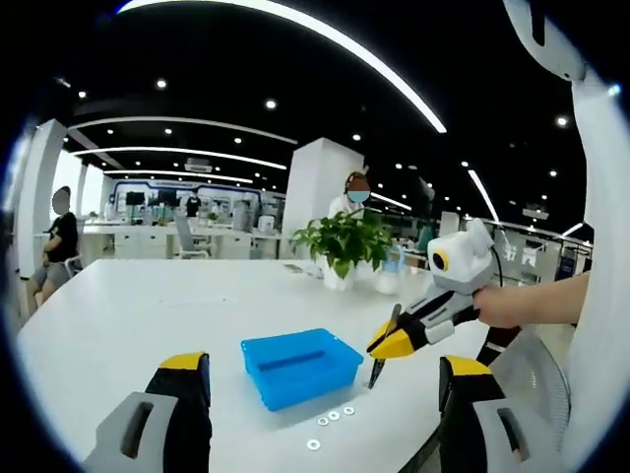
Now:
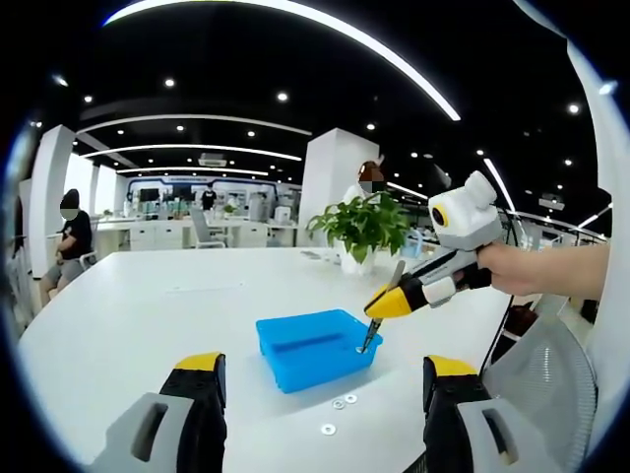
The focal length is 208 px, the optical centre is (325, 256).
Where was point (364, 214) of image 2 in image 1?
[347, 230]
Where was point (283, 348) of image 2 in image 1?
[267, 367]
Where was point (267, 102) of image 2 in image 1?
[255, 109]
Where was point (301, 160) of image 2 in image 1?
[286, 168]
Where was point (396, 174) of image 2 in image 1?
[380, 185]
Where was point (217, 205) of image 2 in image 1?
[201, 212]
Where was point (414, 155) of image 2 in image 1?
[399, 166]
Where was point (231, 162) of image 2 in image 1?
[217, 168]
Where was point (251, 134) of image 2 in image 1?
[238, 141]
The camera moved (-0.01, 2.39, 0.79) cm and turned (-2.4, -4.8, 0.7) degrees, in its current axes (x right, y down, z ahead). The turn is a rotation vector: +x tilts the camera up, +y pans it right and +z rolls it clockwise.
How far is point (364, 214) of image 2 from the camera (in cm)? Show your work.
Match in image 1: (347, 230)
Lens distortion: small
Corrected for the turn = (347, 230) rotated by (2.4, 4.8, -0.7) degrees = (365, 220)
Shift in y = 220 - 214 = 6 px, too small to triangulate
Depth ≈ 72.0 cm
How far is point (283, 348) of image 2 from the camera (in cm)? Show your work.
Match in image 1: (267, 367)
Lens distortion: too large to triangulate
Depth ≈ 32.2 cm
